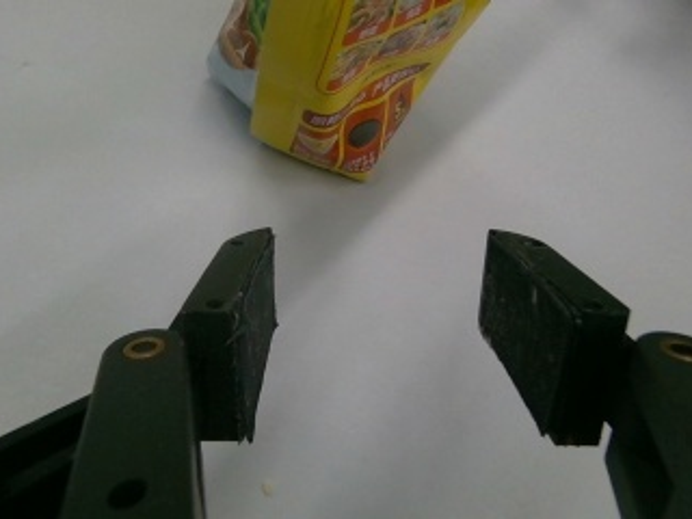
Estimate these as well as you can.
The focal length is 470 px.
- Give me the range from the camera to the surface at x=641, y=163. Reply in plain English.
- It's roughly 23.0 centimeters from the lens.
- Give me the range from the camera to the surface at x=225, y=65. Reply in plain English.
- It's roughly 15.9 centimeters from the lens.
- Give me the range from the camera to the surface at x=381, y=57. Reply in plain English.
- It's roughly 12.7 centimeters from the lens.
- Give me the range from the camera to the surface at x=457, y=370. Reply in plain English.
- It's roughly 16.2 centimeters from the lens.
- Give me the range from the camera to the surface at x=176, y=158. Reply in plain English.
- It's roughly 16.5 centimeters from the lens.
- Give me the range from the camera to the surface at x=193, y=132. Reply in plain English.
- It's roughly 17.1 centimeters from the lens.
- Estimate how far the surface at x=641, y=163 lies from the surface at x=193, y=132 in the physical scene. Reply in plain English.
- The distance is about 20.8 centimeters.
